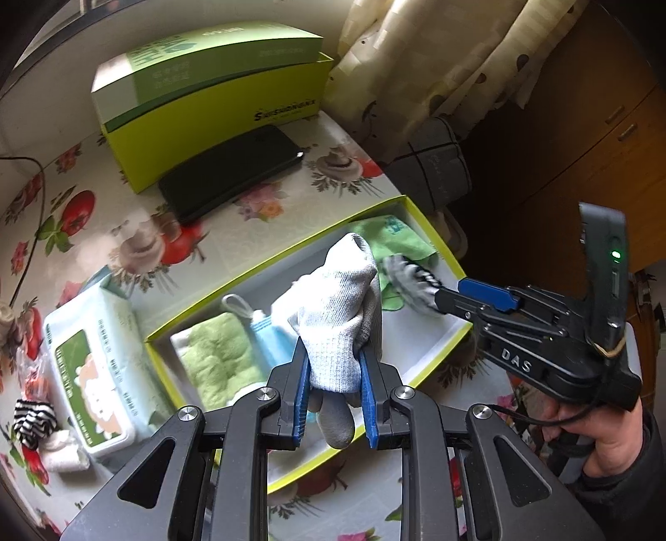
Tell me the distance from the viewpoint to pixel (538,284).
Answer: 71.9 cm or so.
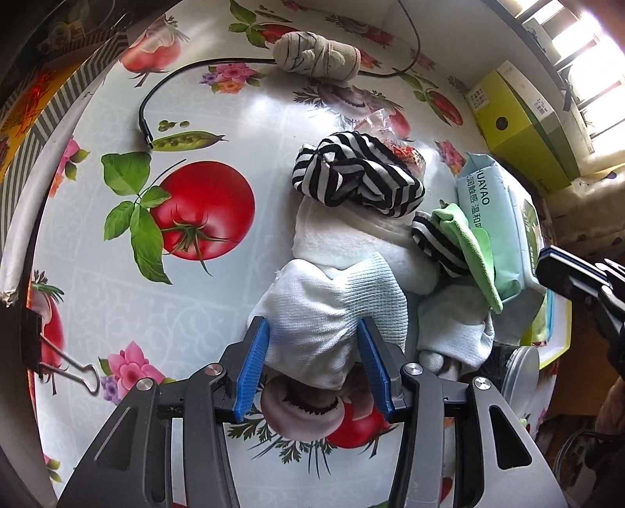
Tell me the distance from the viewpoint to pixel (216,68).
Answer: 15.5 cm or so.
